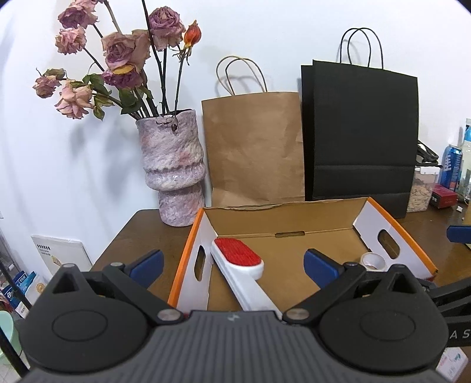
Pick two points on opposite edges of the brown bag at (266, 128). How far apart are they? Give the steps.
Actual size ≈ 20.1 cm
Edge pixels: (204, 133), (301, 126)
Size in pixels = √((301 − 204)² + (133 − 126)²) = 97 px
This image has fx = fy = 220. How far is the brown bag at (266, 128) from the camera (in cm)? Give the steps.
Distance from the camera = focal length × actual size / size in pixels = 220 × 20.1 / 97 = 45.6 cm
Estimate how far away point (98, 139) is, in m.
0.510
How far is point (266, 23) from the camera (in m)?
0.365
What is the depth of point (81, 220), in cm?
63.5
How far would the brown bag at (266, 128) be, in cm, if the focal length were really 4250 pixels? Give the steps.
Distance from the camera = focal length × actual size / size in pixels = 4250 × 20.1 / 97 = 880.7 cm
